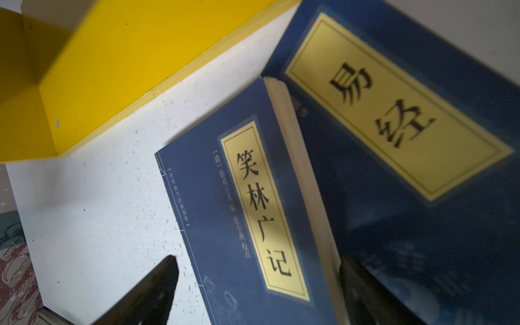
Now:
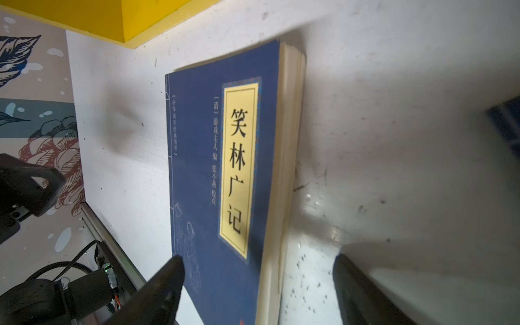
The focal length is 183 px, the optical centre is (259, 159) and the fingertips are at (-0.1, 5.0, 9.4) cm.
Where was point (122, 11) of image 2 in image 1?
[52, 135]
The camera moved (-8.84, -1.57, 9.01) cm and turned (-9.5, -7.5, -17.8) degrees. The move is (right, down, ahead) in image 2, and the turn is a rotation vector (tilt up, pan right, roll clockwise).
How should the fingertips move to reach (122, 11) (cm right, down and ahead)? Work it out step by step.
Match in image 1: (52, 135)
Lens distortion: small, but non-square pixels can throw off triangulation
Estimated depth ≈ 19.3 cm
Right of the camera ≈ -14.6 cm
Down from the camera ≈ -14.7 cm
Offset = (right, down, depth) - fingertips = (-14.6, -14.7, 19.3) - (-0.1, 5.0, 9.4) = (-14.5, -19.7, 9.9) cm
Between the fingers? no
